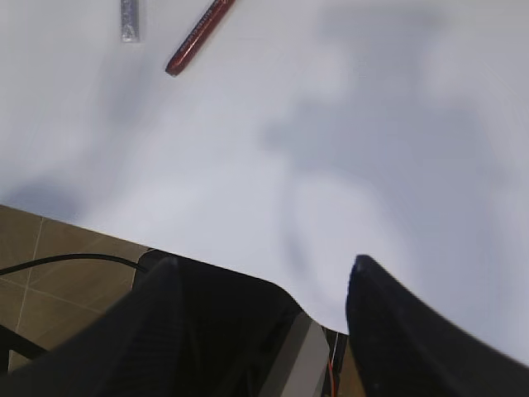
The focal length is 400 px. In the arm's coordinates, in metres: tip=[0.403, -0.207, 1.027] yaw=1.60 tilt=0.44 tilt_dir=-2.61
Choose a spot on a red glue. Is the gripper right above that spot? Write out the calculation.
Red glue: at (198, 32)
Spot straight below the gripper: (316, 199)
Offset right in the image ≈ -0.108 m
Offset up in the image ≈ 0.151 m
Image right, in the arm's axes = (cos(yaw), sin(yaw)) = (cos(1.60), sin(1.60)) = (-0.029, 1.000)
Image up, in the arm's axes = (-sin(yaw), cos(yaw)) = (-1.000, -0.029)
Move = offset right × image right + offset up × image up = -0.108 × (-0.029, 1.000) + 0.151 × (-1.000, -0.029) = (-0.148, -0.112) m
Target = tip + move = (0.403, -0.207) + (-0.148, -0.112) = (0.255, -0.319) m
Length of the move = √((-0.148)² + (-0.112)²) = 0.186 m
Lined up (within 0.02 m)? 0.186 ≥ 0.02, so no
